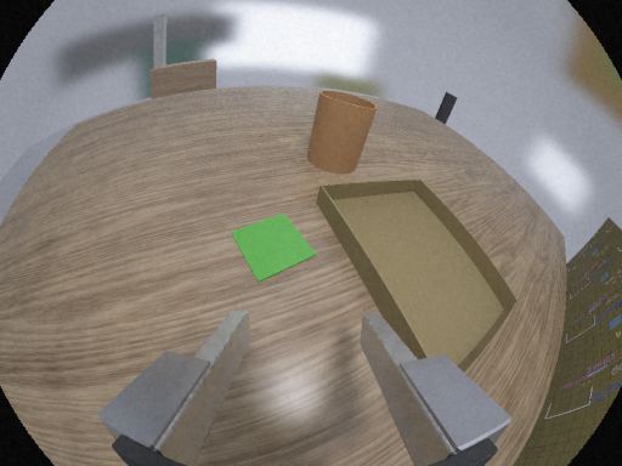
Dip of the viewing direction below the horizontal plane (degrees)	47
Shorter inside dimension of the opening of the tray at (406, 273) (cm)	18
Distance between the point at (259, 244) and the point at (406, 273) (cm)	16
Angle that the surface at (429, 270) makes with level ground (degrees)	0
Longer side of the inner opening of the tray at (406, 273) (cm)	24
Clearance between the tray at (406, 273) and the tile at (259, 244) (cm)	3
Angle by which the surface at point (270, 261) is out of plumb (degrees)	90
